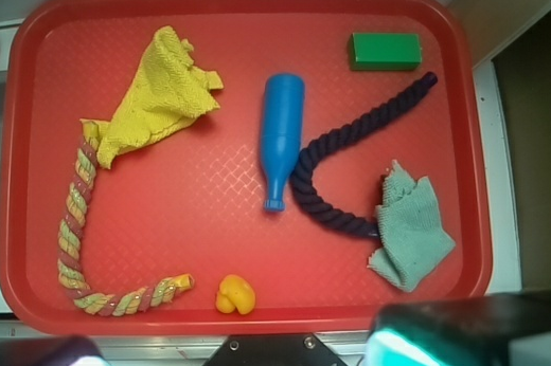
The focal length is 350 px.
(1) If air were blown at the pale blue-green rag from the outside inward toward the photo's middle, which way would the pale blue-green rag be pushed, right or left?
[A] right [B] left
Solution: [B]
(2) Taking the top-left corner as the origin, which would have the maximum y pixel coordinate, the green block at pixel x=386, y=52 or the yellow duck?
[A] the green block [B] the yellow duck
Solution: [B]
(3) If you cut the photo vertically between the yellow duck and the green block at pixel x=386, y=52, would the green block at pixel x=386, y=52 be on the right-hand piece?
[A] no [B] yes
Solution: [B]
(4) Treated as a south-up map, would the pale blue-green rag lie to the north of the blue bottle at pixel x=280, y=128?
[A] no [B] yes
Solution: [B]
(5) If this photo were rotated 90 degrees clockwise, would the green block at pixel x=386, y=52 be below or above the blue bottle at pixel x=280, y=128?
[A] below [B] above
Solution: [A]
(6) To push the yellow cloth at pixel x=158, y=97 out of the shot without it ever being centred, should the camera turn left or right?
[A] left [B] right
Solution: [B]
